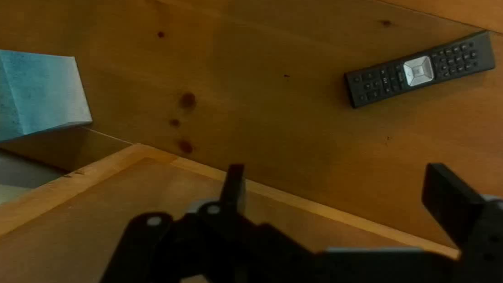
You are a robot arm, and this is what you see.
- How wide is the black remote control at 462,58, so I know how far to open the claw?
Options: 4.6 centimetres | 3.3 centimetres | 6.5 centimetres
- 4.6 centimetres
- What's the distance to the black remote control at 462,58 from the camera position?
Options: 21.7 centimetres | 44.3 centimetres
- 44.3 centimetres
